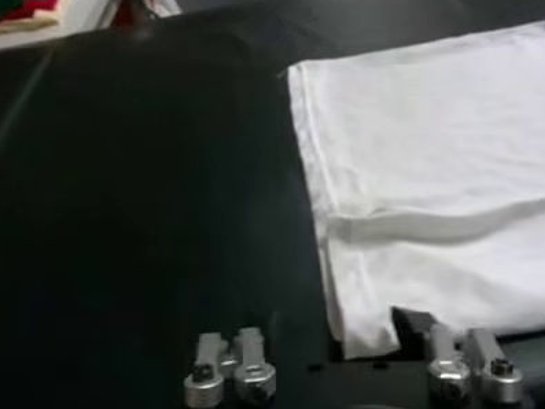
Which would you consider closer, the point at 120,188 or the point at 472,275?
the point at 472,275

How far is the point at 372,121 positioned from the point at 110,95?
11.88 inches

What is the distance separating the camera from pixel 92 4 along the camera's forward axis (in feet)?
2.491

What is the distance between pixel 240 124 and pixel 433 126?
17.8 cm

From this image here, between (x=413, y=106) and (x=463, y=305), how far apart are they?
0.678 feet

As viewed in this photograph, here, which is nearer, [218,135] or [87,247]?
[87,247]

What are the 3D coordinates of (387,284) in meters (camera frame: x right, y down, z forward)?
(0.072, 0.050, 0.272)

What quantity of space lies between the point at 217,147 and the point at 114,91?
185mm

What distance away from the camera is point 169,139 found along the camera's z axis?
443 millimetres

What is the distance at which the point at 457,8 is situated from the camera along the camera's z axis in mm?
519

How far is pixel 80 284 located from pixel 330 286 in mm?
183

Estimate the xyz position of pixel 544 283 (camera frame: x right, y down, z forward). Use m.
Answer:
(0.165, 0.048, 0.255)

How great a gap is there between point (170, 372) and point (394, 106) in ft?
0.944

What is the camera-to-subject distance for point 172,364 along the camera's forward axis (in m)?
0.278

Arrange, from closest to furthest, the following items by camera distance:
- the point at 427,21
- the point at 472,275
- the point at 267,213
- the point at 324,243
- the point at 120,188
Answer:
the point at 472,275
the point at 324,243
the point at 267,213
the point at 120,188
the point at 427,21

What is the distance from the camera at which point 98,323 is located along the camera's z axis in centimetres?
31.1

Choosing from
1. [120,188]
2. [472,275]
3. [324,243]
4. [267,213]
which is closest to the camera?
[472,275]

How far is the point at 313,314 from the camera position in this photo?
283 mm

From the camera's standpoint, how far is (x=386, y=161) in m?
0.354

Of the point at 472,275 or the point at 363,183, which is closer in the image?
the point at 472,275

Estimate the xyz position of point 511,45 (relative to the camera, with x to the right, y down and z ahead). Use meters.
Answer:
(0.245, -0.163, 0.439)

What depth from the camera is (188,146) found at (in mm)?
428

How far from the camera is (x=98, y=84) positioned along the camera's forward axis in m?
0.549
